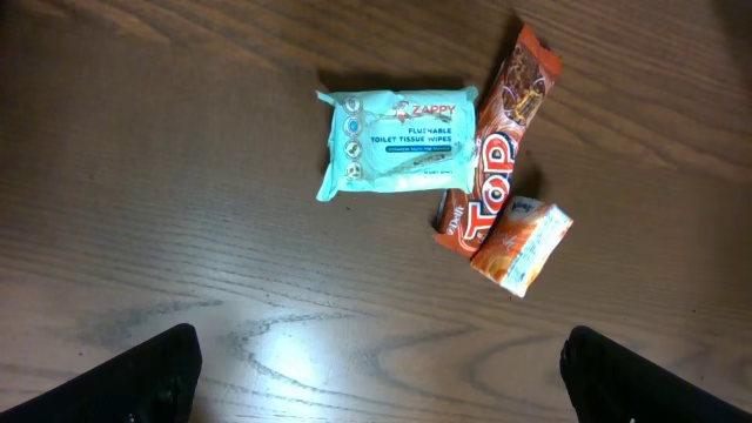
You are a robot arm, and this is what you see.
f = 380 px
<question>What is the camera-relative position of the teal wipes pack, in centimeters, with the axes x right, y up, z backward?</question>
<answer>(1.7, 5.7, -27.4)</answer>
<question>Compute the position of the small orange packet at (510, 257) relative to the camera in centimeters. Axis convention: x right, y up, z backward.</question>
<answer>(9.8, -3.4, -28.6)</answer>
